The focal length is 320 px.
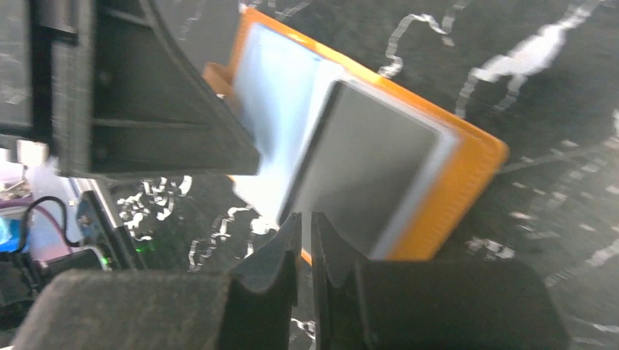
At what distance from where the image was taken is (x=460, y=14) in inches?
4.80

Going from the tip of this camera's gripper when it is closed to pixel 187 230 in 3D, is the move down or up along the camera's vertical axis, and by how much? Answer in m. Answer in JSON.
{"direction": "down", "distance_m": 0.025}

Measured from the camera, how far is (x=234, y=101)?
193 mm

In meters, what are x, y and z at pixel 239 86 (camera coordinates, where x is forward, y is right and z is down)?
(0.190, -0.043, -0.055)

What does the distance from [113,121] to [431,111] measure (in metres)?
0.122

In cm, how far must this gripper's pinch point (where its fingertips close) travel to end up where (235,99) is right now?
9.1

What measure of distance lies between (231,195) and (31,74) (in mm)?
133

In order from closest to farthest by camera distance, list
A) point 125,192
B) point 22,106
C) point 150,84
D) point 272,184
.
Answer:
point 22,106
point 150,84
point 272,184
point 125,192

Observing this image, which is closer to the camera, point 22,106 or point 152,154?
point 22,106

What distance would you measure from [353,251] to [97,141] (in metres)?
0.109

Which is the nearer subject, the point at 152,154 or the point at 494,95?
the point at 494,95

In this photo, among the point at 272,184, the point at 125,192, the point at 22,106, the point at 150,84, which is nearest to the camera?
the point at 22,106

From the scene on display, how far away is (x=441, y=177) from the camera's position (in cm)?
11.9

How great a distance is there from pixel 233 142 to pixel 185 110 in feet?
0.092

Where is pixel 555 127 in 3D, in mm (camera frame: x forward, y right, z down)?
(110, 86, -18)

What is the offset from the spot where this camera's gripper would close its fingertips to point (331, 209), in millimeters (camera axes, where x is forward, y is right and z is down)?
(0, 12, -4)

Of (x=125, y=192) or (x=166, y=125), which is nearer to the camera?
(x=166, y=125)

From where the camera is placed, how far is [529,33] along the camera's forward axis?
0.361 feet

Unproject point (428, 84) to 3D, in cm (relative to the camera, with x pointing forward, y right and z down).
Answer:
(13.3, 5.0, -3.9)

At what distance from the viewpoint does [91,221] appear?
0.389m

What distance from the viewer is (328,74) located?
0.144 meters

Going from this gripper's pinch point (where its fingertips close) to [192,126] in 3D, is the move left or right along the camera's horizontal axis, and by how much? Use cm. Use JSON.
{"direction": "left", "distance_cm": 5.2}

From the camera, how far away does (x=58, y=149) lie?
115 millimetres

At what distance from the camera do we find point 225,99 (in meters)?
0.197

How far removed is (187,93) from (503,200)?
13.8 cm

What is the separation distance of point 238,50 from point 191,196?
0.124 metres

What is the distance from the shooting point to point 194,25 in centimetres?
22.1
